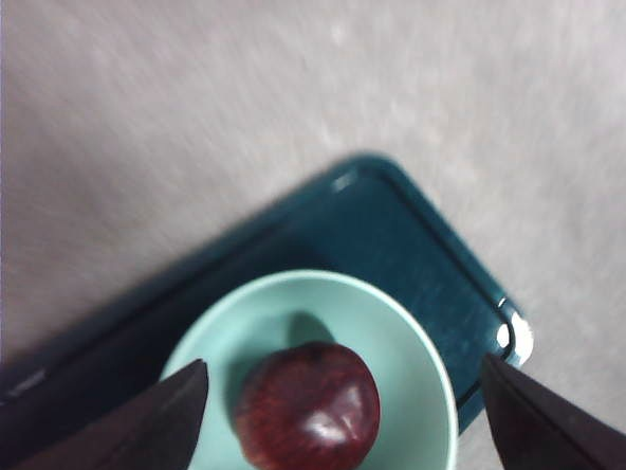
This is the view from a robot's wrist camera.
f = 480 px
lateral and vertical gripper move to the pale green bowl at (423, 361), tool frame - 34 mm right, 52 mm down
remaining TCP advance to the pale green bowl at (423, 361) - 85 mm
